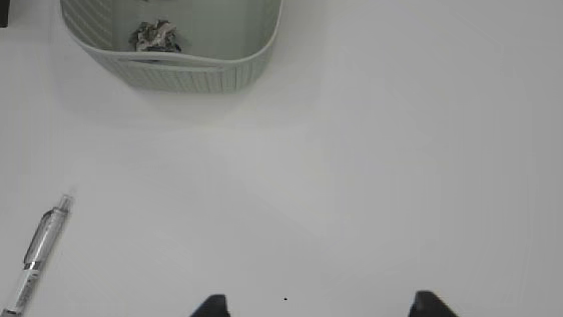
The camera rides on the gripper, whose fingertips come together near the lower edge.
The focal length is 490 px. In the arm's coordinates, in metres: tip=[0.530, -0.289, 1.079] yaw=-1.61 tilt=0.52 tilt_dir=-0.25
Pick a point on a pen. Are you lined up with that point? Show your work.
Pen: pixel (47, 232)
Where the gripper would land: (268, 261)
Error right in the picture ≈ -0.175 m
Error up in the picture ≈ 0.025 m
Picture right, in the arm's axes = (cos(yaw), sin(yaw)) = (cos(-1.61), sin(-1.61)) = (-0.039, -0.999)
Picture up, in the arm's axes = (-sin(yaw), cos(yaw)) = (0.999, -0.039)
Move = error right · picture right + error up · picture up = -0.175 · (-0.039, -0.999) + 0.025 · (0.999, -0.039) = (0.032, 0.174) m
Goal = tip + move = (0.530, -0.289) + (0.032, 0.174) = (0.562, -0.115) m
Length of the move = √(0.032² + 0.174²) = 0.177 m
Lined up (within 0.02 m)? 0.177 ≥ 0.02, so no
